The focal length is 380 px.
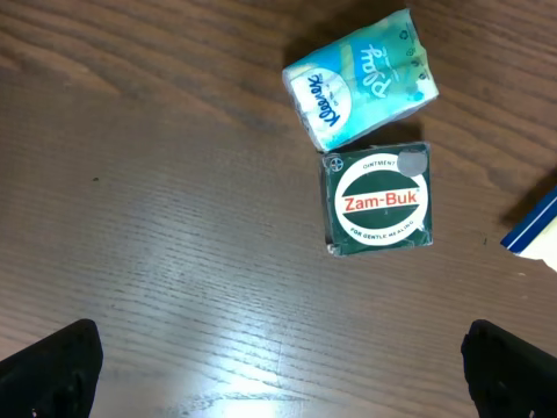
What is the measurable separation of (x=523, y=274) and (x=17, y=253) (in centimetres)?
34.5

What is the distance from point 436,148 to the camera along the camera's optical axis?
24.3 centimetres

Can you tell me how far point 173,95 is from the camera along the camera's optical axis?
0.231 meters

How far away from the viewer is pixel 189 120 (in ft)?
0.768

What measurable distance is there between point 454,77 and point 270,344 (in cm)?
21.5

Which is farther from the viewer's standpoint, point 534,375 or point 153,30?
point 153,30

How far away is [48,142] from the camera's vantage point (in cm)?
23.4

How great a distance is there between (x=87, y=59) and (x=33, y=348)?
20.0cm

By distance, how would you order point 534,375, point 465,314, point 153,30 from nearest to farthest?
1. point 534,375
2. point 153,30
3. point 465,314

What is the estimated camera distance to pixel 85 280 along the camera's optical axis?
25.2cm

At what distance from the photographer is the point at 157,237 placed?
0.814 feet

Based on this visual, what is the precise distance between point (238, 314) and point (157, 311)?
0.056 metres

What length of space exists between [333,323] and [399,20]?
0.194m

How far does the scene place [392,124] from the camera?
0.239 meters

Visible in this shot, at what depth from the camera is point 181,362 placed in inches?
10.49

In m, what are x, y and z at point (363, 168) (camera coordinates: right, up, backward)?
(0.050, 0.023, -0.221)

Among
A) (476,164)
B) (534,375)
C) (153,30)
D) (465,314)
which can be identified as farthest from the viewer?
(465,314)

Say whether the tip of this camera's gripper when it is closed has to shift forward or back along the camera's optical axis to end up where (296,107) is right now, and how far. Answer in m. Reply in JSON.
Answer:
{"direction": "forward", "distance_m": 0.124}

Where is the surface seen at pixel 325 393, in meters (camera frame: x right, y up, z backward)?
(0.034, -0.135, -0.275)

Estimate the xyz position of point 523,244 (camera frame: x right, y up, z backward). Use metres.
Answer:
(0.167, -0.024, -0.255)

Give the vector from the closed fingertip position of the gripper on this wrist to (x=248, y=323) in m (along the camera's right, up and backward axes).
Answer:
(-0.020, -0.046, -0.167)

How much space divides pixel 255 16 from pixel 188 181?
108 millimetres

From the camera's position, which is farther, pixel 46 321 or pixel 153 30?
pixel 46 321

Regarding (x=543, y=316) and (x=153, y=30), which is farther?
(x=543, y=316)

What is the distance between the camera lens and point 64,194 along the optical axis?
0.788 feet

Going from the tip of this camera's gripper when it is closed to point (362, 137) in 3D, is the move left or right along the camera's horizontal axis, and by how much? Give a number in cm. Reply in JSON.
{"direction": "right", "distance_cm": 5.4}

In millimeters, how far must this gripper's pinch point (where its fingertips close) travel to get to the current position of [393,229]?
151
